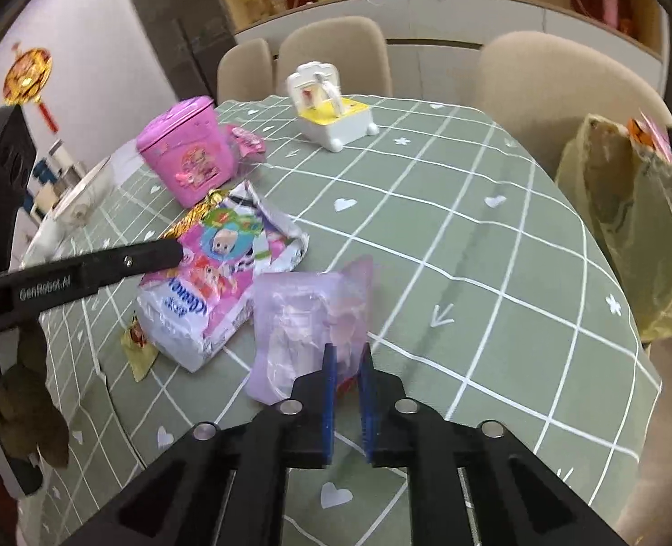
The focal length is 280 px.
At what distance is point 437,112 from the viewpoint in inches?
10.24

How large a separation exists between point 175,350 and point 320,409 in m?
0.104

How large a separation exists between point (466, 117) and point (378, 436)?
30.5 cm

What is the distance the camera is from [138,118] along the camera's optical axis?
4.266ft

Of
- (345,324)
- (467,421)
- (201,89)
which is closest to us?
(467,421)

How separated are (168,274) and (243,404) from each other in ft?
0.285

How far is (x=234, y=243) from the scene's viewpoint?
163 millimetres

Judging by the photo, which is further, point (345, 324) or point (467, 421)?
point (345, 324)

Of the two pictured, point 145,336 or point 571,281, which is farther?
point 145,336

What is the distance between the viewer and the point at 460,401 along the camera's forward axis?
104mm

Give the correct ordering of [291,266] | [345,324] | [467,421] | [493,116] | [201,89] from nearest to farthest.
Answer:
[467,421]
[345,324]
[291,266]
[493,116]
[201,89]

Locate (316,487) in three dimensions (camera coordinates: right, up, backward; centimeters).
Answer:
(-0.9, -9.3, -9.6)

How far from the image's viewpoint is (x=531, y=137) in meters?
0.249

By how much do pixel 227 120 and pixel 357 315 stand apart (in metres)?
0.436

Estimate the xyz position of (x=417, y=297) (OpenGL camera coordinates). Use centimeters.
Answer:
(4.2, -1.3, -14.0)

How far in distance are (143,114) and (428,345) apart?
2.105 meters

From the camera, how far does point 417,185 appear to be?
0.628 ft

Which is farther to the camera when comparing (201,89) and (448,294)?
(201,89)

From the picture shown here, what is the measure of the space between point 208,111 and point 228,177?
0.073 m

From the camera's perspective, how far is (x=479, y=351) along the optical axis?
11.4 centimetres

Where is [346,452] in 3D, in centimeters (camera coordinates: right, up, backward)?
(0.4, -7.7, -10.4)

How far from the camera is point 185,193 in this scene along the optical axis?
0.232 metres

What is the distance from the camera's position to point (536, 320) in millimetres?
112
